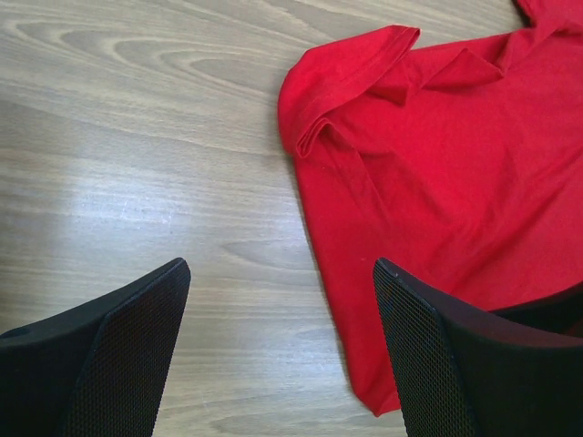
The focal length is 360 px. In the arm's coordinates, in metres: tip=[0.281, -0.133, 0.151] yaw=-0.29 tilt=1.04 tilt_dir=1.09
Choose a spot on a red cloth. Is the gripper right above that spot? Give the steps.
Red cloth: at (438, 155)
Where the gripper would land: (231, 264)
Error right in the picture: about 0.200 m
Error up in the picture: about 0.107 m
Picture right, in the arm's axes = (cos(yaw), sin(yaw)) = (cos(-0.29), sin(-0.29)) = (0.958, -0.286)
Picture up, in the arm's axes = (-sin(yaw), cos(yaw)) = (0.286, 0.958)
Move = error right * picture right + error up * picture up = 0.200 * (0.958, -0.286) + 0.107 * (0.286, 0.958) = (0.222, 0.045) m
New position = tip + move = (0.281, -0.133) + (0.222, 0.045) = (0.503, -0.088) m
Length of the move = sqrt(0.222^2 + 0.045^2) = 0.227 m
Lined up (within 0.02 m)? 0.227 >= 0.02, so no
